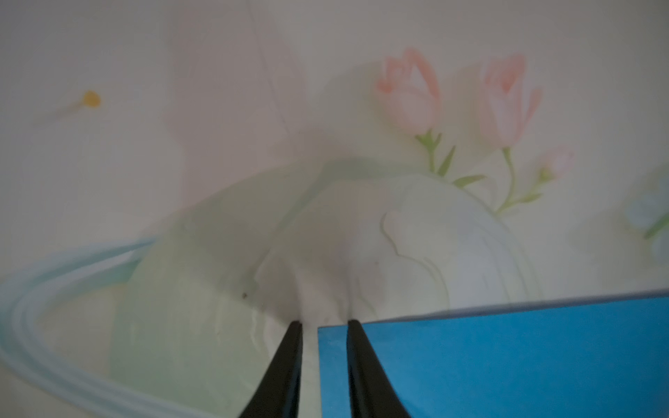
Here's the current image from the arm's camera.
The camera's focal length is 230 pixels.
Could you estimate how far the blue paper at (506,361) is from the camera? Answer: 10.8 cm
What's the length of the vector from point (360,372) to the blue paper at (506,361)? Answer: 8.6 cm
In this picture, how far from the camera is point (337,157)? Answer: 8.4 cm
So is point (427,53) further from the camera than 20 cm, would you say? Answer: no
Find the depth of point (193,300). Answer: 9.1 cm
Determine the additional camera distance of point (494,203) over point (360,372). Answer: 2.3 cm
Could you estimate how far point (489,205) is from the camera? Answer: 9.2 cm
